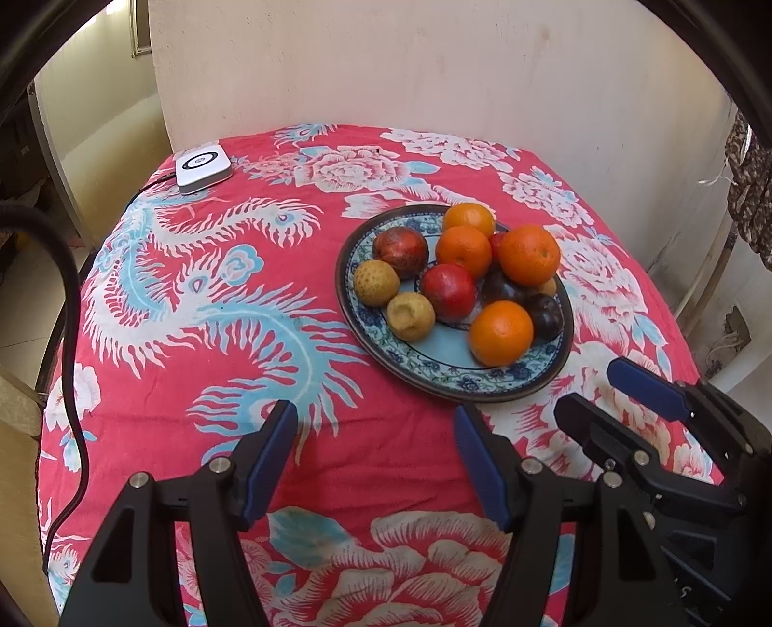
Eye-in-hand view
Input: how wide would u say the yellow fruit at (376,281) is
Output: 2.3 centimetres
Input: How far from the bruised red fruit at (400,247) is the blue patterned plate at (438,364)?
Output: 6.5 centimetres
